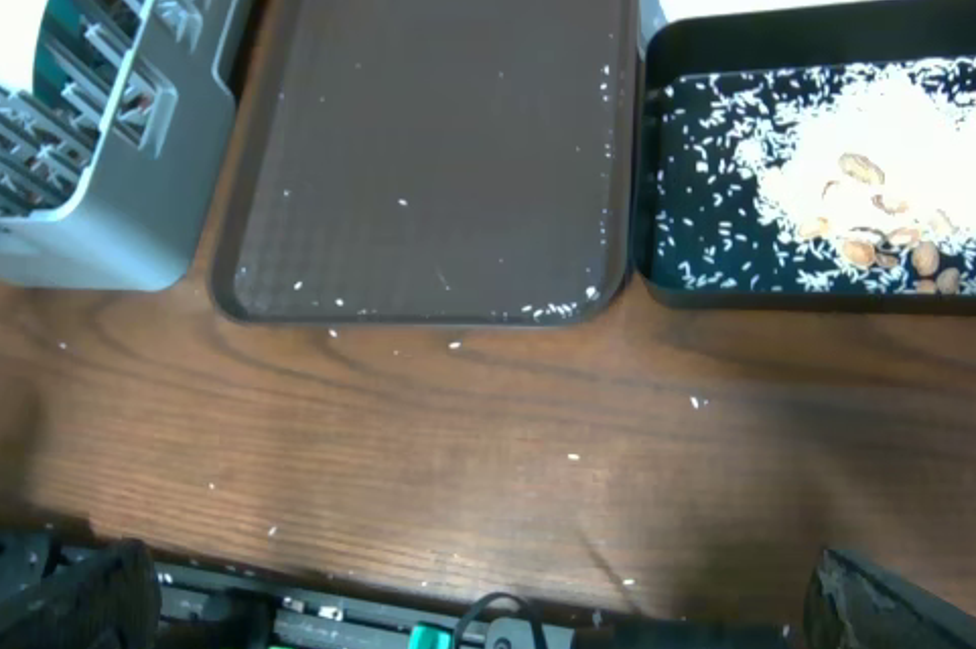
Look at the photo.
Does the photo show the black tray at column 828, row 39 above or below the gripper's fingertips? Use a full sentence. The black tray at column 828, row 39 appears above the gripper's fingertips in the photo.
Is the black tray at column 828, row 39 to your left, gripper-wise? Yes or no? No
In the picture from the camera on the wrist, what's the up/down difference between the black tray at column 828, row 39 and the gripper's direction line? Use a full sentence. In the wrist view, the vertical jog that puts the tool tip in line with the black tray at column 828, row 39 is 84 millimetres up.
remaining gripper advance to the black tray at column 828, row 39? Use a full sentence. Depth-wise, along the approach, the black tray at column 828, row 39 lies in front of the fingers by 371 millimetres.
